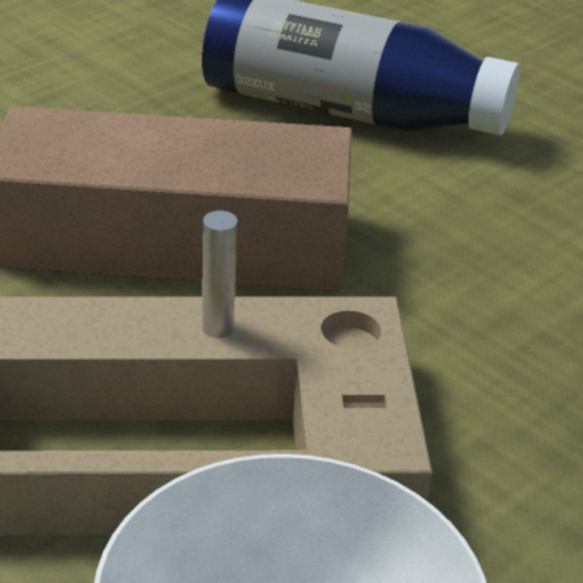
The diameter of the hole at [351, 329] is 0.019m.
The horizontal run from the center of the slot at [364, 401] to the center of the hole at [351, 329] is 0.034m.
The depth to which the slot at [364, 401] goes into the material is 0.003m.
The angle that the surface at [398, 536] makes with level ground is 79 deg.
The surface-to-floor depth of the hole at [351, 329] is 0.007m.
